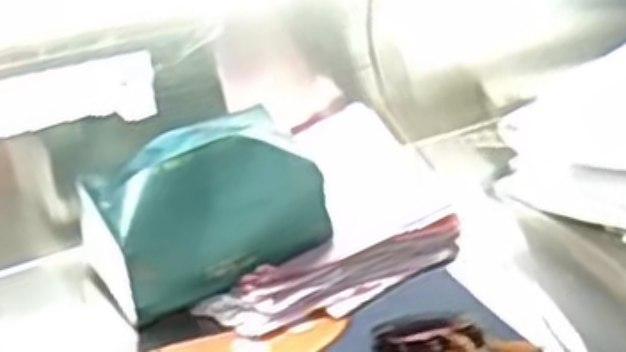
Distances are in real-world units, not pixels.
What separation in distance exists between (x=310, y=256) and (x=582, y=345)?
24.9 centimetres

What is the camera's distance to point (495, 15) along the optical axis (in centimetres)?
95.2

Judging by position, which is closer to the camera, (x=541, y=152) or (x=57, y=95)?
(x=57, y=95)

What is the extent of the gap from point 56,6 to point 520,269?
1.325ft

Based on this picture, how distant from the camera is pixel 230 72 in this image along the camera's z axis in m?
0.819

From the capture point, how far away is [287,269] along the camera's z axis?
71.6 cm

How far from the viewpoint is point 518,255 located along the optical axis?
2.872 feet

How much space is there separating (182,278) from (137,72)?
0.145 m

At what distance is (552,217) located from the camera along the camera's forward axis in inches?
32.67

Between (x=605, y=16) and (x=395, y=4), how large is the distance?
19.0cm

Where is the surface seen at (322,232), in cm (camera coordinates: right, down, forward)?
(0.6, 3.6, 72.8)

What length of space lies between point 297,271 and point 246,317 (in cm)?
4.7

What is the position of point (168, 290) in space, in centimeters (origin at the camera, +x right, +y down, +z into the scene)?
(-8.8, 7.0, 68.8)

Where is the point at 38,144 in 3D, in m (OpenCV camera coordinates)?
(-0.186, -0.021, 0.773)

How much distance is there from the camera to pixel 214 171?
2.309 ft

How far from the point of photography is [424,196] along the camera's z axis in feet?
2.576

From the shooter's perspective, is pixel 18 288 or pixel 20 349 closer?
pixel 20 349

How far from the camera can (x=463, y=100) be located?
3.199ft

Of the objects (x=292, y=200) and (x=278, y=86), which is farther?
(x=278, y=86)

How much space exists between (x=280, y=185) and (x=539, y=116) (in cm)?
24.7

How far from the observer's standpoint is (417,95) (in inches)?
38.04
